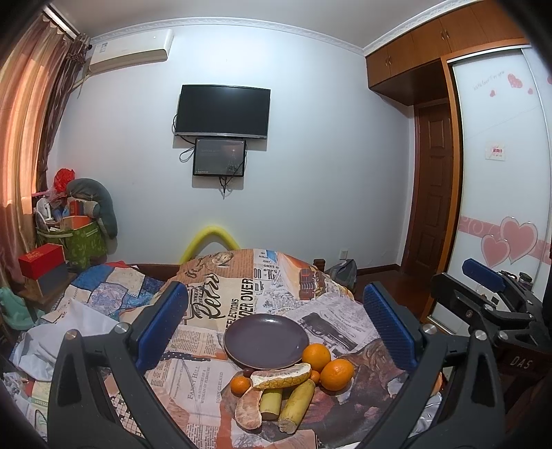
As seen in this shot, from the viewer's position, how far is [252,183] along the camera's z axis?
1.681 meters

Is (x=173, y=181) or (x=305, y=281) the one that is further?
(x=173, y=181)

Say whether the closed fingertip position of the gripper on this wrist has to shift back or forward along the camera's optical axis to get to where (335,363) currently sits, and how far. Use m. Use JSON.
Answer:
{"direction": "forward", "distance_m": 0.181}

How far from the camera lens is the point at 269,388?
267 mm

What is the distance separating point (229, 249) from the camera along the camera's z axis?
1.724m

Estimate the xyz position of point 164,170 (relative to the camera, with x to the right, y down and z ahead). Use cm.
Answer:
(-88.5, -41.5, 147.0)

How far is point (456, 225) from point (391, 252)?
4.288ft

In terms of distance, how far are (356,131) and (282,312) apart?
1866 mm

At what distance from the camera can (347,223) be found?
6.565 ft

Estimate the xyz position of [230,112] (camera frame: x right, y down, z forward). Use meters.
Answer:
(-0.355, -0.844, 1.449)

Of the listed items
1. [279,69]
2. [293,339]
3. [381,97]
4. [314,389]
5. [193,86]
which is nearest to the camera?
[314,389]

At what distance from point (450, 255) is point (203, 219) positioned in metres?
1.872

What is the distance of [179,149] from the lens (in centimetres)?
147.2

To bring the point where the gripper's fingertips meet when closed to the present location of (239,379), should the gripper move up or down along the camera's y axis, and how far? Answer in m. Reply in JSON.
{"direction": "down", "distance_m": 0.237}

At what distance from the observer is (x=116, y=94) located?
1193 mm

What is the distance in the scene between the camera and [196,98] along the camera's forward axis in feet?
4.434

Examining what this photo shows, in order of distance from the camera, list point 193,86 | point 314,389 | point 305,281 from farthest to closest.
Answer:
point 193,86 → point 305,281 → point 314,389

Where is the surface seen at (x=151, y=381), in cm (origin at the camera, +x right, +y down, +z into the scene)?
(-23.1, 29.3, 25.7)

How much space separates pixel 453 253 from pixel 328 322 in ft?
3.854

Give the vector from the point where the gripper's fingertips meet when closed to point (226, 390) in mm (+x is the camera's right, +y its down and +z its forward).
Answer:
(-89, 264, 152)

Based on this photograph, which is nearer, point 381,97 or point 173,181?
point 173,181

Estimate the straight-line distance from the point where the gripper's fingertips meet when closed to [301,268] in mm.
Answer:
803

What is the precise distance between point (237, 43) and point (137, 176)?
4.775 ft

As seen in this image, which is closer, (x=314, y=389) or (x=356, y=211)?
(x=314, y=389)

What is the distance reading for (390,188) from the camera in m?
2.068

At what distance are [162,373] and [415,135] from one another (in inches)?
108.93

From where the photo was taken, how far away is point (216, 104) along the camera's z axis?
140.5 centimetres
